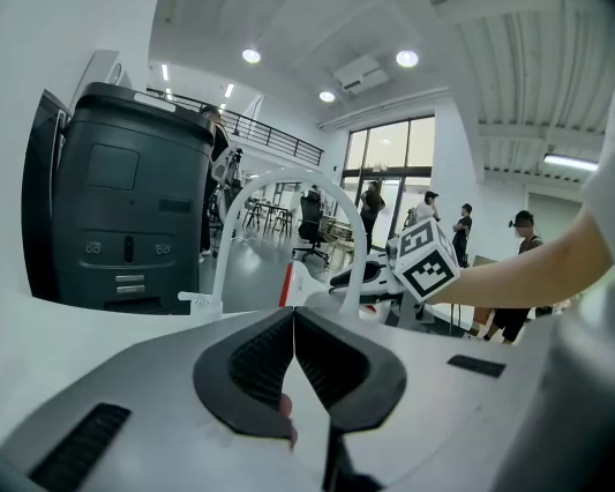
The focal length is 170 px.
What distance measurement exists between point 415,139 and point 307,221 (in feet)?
14.64

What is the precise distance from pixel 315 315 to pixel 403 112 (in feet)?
20.36

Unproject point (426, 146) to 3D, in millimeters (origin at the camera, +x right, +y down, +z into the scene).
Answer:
(3429, -2688, 3977)

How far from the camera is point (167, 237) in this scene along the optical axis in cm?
49.1

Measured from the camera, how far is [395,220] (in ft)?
16.15

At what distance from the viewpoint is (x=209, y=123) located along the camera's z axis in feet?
1.49

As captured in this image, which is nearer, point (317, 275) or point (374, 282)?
point (374, 282)

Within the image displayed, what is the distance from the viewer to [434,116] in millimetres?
3583

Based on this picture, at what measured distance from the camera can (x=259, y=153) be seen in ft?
17.00

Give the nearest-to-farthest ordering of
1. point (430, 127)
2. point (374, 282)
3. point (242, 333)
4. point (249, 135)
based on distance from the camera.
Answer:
point (242, 333), point (374, 282), point (430, 127), point (249, 135)

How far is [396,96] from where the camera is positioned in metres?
3.64

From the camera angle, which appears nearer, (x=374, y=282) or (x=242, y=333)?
(x=242, y=333)

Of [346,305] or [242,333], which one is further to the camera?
[346,305]

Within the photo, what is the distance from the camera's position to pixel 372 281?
0.867 feet

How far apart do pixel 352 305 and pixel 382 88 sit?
643.6cm

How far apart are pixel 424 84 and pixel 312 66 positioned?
3138 millimetres

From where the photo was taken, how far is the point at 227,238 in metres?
0.24

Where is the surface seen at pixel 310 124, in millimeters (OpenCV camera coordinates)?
(220, -4650, 5737)

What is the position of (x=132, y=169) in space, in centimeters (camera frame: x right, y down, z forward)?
(-51.2, -21.3, 33.2)

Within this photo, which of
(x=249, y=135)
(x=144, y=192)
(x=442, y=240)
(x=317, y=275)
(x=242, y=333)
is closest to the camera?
(x=242, y=333)

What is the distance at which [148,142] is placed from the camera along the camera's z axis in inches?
13.45

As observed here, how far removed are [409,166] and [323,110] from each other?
3776mm

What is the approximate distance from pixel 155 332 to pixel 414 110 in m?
6.21
